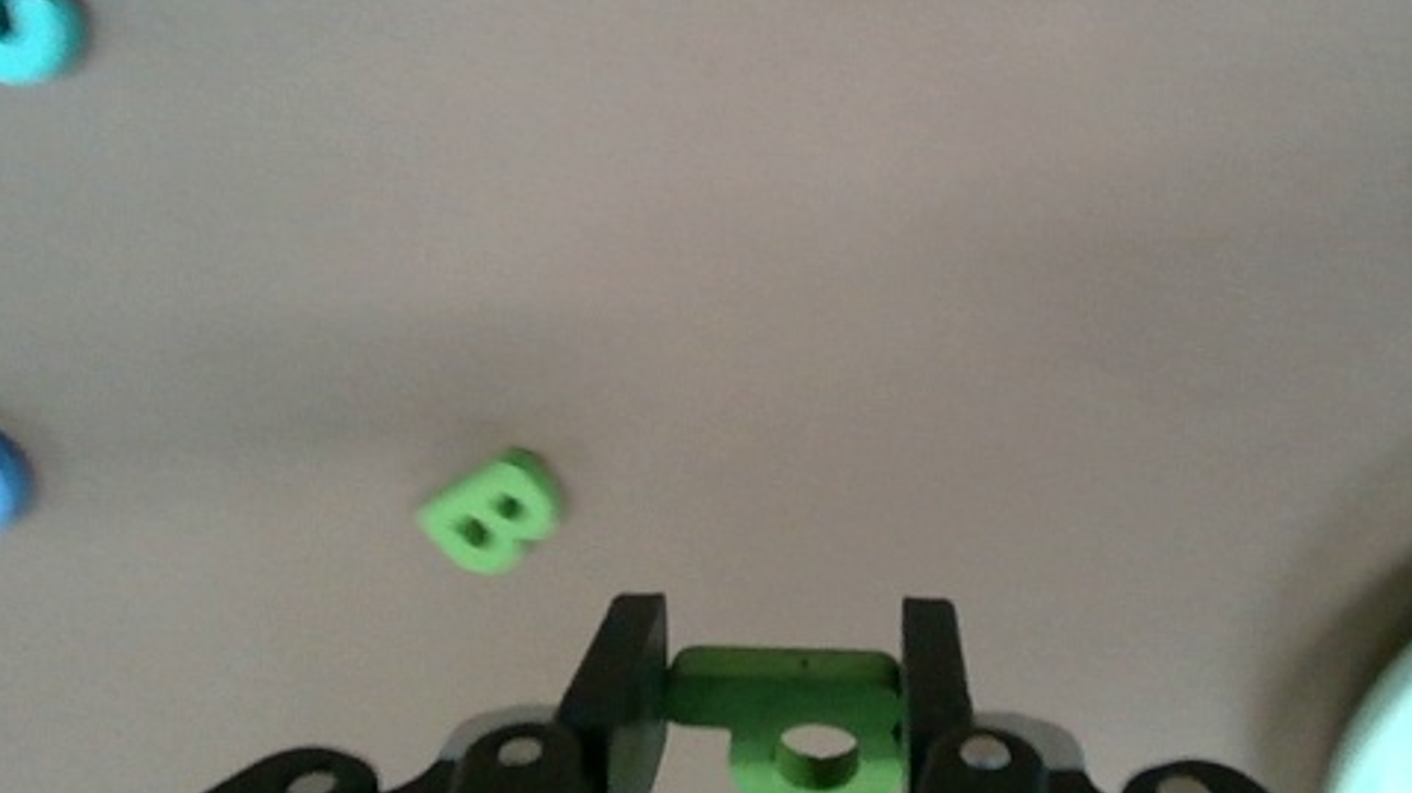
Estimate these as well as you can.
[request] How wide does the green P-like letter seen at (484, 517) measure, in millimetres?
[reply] 33 millimetres
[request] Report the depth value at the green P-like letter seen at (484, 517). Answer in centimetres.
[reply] It's roughly 28.8 centimetres from the lens.
